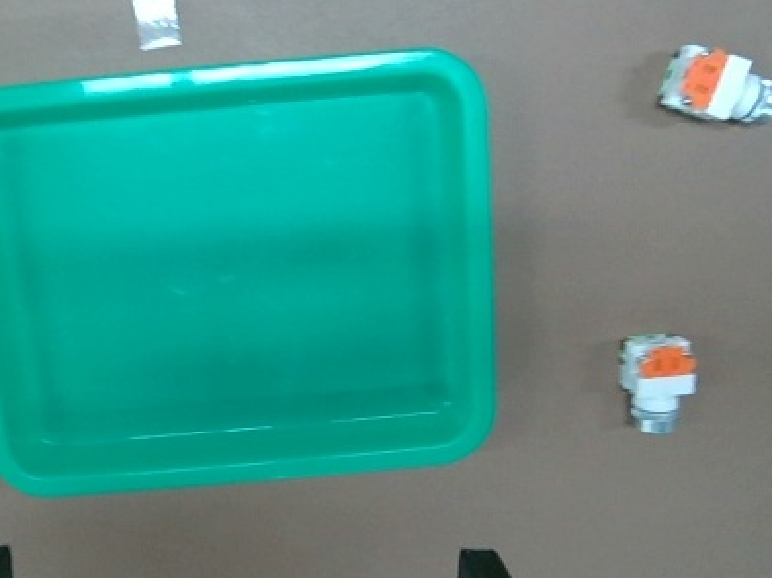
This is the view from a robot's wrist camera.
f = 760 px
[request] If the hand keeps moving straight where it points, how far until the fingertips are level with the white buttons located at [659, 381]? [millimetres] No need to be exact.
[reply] 337 mm from the fingertips.
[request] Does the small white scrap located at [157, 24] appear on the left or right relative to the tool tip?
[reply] Left!
